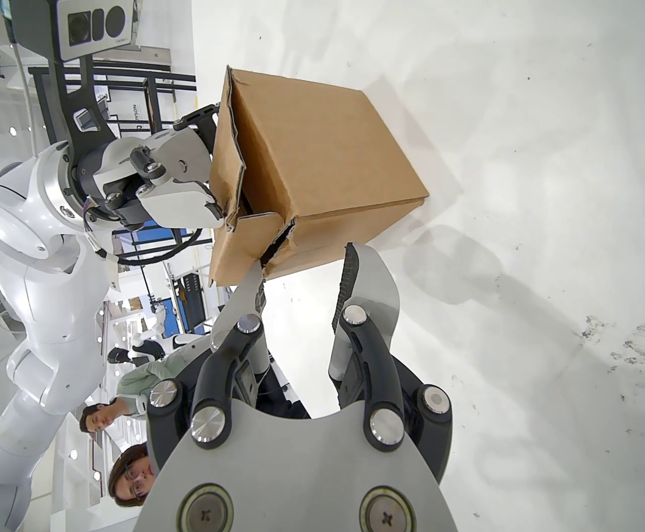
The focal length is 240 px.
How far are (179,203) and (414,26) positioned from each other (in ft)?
0.47

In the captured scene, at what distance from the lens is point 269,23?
0.662ft

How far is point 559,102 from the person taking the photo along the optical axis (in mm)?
73

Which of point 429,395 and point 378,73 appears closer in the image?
point 429,395

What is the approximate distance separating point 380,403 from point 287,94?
12.7 cm

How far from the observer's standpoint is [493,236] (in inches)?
4.04

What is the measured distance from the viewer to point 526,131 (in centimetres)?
8.4

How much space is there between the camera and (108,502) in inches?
132.74

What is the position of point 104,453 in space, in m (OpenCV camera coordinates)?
(-3.497, 3.268, 3.902)

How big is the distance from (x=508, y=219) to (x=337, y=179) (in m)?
0.07

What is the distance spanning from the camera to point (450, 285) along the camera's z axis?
0.12 meters

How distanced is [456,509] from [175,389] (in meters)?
0.20

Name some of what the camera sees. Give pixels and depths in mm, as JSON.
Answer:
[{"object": "carton", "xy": [323, 150], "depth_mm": 104}]

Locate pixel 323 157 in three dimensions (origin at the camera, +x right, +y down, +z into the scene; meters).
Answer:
(0.005, -0.044, 0.103)

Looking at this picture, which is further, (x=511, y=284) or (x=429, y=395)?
(x=511, y=284)

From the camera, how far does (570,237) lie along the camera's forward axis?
80 millimetres

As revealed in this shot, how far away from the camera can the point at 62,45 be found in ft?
0.36

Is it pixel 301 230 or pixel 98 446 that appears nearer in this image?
pixel 301 230
